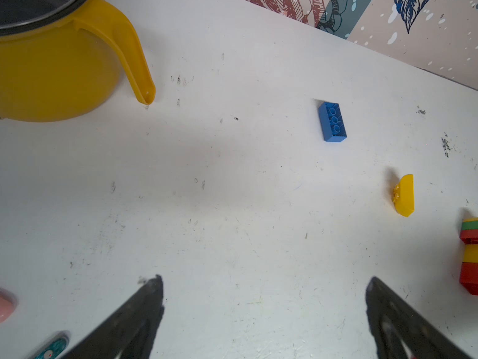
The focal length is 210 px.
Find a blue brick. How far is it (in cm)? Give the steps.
Pixel: (329, 112)
Edges: (327, 102), (336, 142)
Size in the image = √((336 - 327)² + (142 - 102)²) = 41 px
Physical size ≈ 6.9 cm
Distance from the camera = focal length × physical size / size in the image = 210 × 6.9 / 41 = 35.3 cm
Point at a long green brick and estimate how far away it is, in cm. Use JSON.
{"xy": [469, 225], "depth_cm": 40.6}
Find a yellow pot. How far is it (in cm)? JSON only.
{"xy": [43, 73], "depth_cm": 17.6}
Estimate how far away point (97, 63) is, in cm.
20.8
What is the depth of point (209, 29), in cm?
35.6
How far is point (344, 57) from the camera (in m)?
0.463
